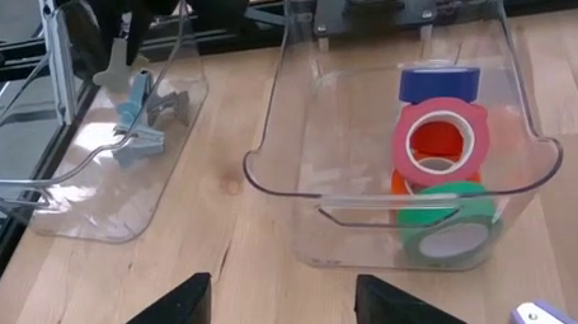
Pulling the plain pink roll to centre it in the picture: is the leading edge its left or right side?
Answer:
Left.
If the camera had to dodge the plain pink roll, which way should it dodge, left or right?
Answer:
Left.
